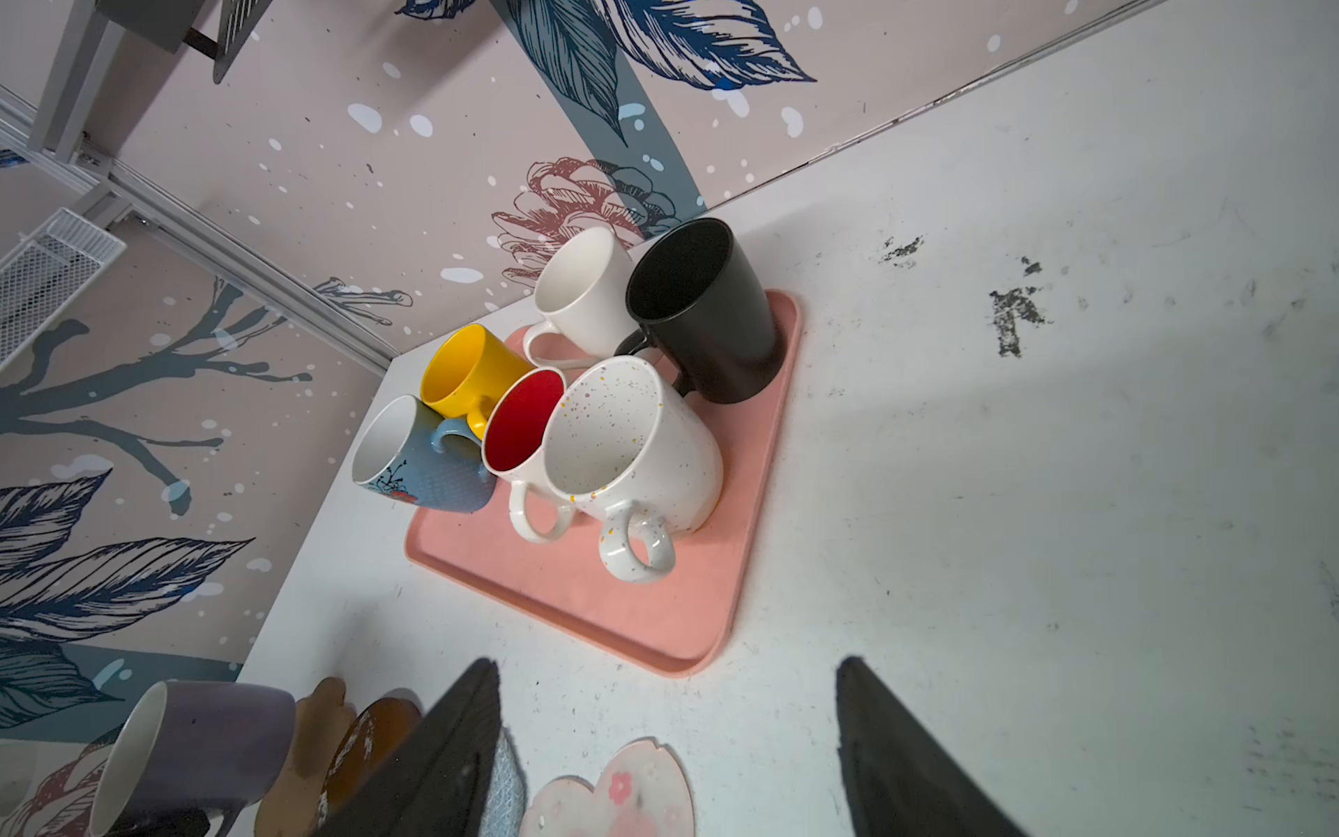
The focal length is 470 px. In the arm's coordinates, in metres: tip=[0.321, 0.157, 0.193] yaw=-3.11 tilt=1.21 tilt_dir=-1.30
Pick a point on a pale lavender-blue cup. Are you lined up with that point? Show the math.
Pale lavender-blue cup: pixel (196, 754)
Where the gripper would land, going straight down: (874, 748)
Gap right in the image ≈ -0.437 m
Gap up in the image ≈ 0.012 m
Image right, in the arm's axes = (cos(yaw), sin(yaw)) = (cos(-3.11), sin(-3.11)) = (-1.000, -0.032)
Image up, in the arm's axes = (-sin(yaw), cos(yaw)) = (0.032, -1.000)
Move = gap right · image right + gap up · image up = -0.437 · (-1.000, -0.032) + 0.012 · (0.032, -1.000) = (0.437, 0.002) m
Target = tip + move = (0.321, 0.157) + (0.437, 0.002) = (0.758, 0.159) m
Length of the move = √(0.437² + 0.002²) = 0.437 m
Lined up (within 0.02 m)? 0.437 ≥ 0.02, so no
